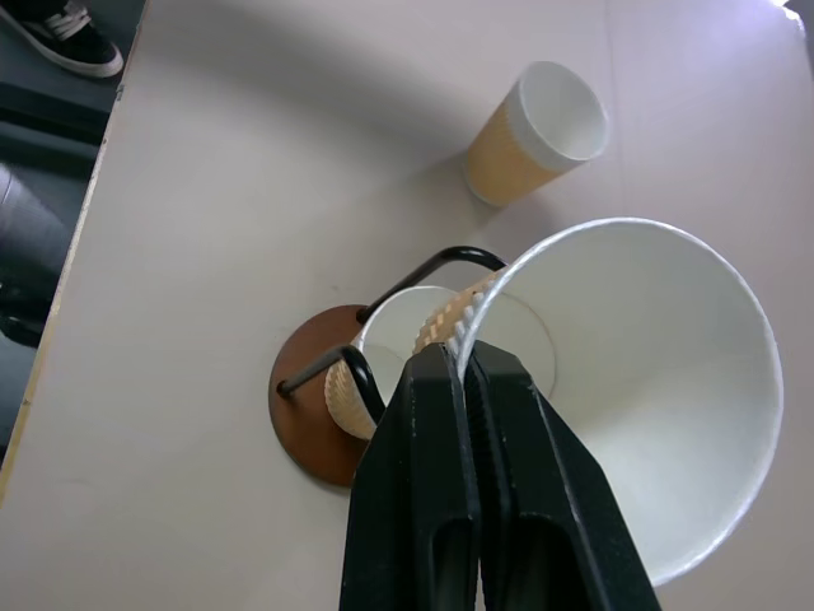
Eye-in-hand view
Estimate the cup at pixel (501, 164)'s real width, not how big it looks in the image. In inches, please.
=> 2.5 in
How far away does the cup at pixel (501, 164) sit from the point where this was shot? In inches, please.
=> 13.5 in
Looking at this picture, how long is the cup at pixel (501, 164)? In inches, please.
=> 4.0 in
